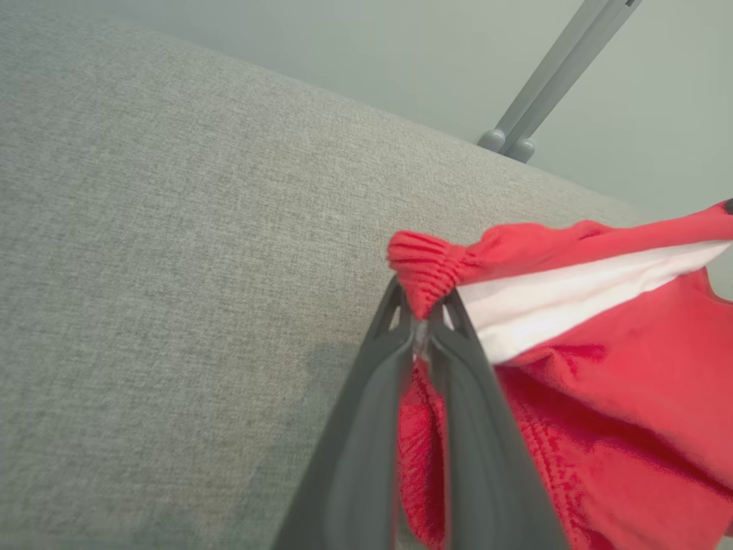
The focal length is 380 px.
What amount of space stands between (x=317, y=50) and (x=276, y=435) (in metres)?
0.52

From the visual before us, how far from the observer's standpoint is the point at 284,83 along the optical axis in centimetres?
24.7

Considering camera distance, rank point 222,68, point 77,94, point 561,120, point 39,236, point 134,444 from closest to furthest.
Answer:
point 134,444, point 39,236, point 77,94, point 222,68, point 561,120

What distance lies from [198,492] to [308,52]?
53.7 cm

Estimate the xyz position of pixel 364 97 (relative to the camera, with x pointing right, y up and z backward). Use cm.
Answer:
(-0.2, 26.8, -55.2)

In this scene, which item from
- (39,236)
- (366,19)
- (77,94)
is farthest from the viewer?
(366,19)

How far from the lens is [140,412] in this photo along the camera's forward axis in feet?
0.41

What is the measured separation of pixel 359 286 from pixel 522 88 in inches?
20.12

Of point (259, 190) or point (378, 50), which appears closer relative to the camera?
point (259, 190)

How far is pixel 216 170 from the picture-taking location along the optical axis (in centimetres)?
18.4

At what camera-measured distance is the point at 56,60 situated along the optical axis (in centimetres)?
19.3

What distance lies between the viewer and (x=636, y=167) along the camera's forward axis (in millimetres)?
625

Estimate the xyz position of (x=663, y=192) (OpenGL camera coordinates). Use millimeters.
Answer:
(590, 165, -664)

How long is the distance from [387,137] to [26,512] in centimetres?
24.0

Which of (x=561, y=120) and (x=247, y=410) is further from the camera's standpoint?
(x=561, y=120)

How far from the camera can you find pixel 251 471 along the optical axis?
12.4 centimetres

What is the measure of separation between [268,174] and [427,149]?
123 millimetres

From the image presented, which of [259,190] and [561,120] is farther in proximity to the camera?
[561,120]

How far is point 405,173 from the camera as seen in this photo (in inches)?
9.12

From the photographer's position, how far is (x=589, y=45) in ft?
1.53

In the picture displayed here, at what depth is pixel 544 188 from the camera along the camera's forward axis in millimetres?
295

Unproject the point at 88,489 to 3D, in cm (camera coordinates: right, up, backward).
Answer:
(-7.7, -6.0, -11.1)

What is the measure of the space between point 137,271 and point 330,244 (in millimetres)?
77
